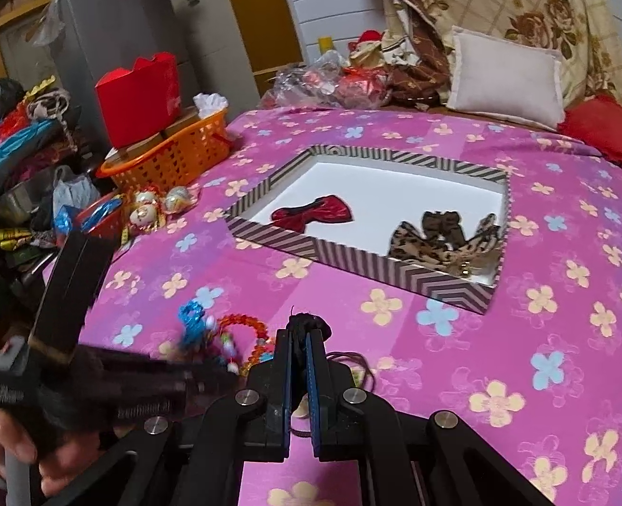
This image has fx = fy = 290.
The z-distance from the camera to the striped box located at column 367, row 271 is 11 inches.
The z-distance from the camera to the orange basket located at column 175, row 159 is 22 inches.
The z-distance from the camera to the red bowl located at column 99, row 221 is 16 inches.
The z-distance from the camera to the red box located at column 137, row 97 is 18 inches.
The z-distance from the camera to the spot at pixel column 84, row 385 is 4 inches.
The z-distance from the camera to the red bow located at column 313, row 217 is 15 inches.
